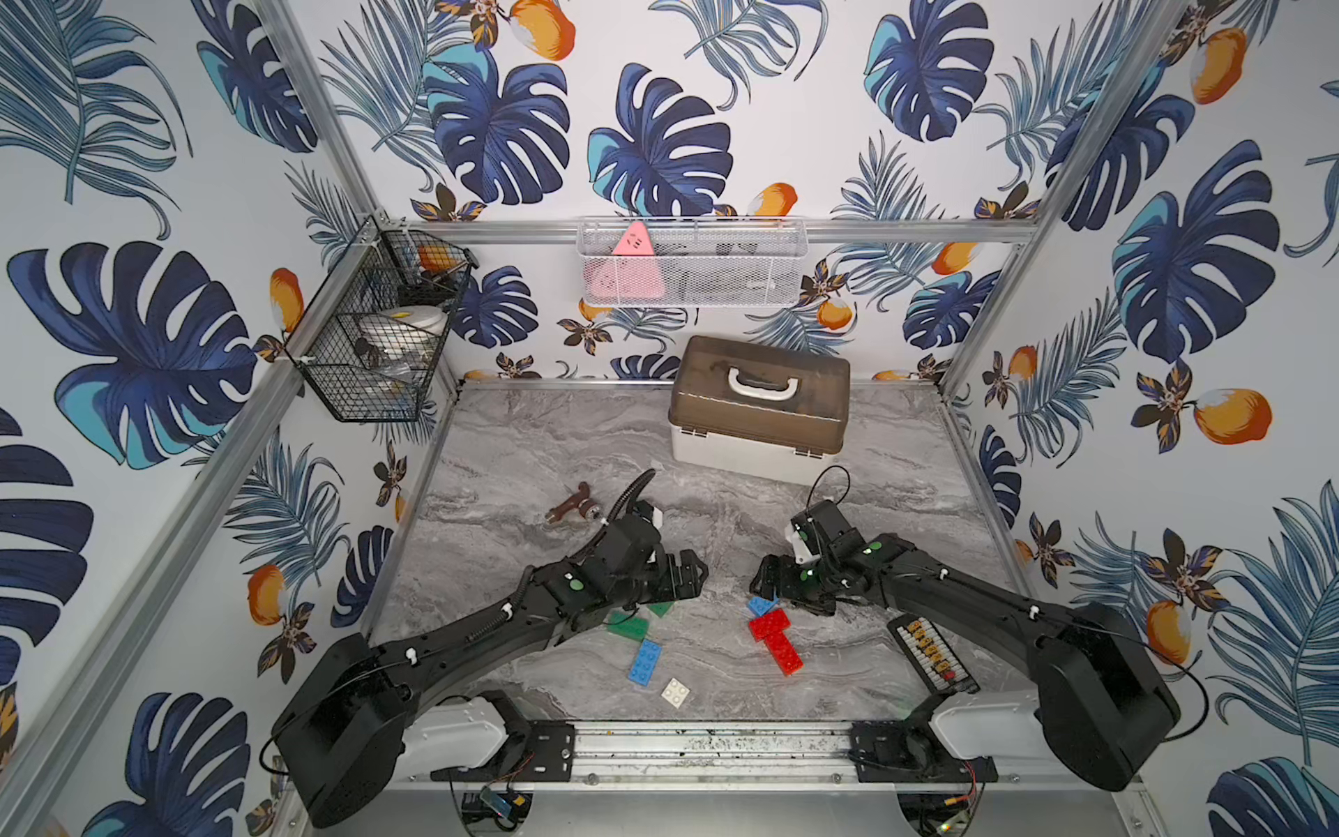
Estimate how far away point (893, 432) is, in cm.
115.1
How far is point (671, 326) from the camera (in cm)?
115.6
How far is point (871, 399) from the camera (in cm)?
121.4
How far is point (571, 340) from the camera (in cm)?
119.1
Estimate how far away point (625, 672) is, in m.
0.829
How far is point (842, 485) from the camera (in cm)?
106.5
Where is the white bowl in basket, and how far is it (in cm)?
(432, 318), 85.1 cm
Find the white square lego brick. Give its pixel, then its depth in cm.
(676, 692), 80.1 cm
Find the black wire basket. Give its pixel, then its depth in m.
(370, 348), 0.836 m
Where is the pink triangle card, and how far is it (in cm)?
(626, 273), 88.3 cm
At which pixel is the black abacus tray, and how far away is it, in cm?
(919, 637), 85.0 cm
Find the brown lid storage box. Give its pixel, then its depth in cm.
(752, 409), 91.5 cm
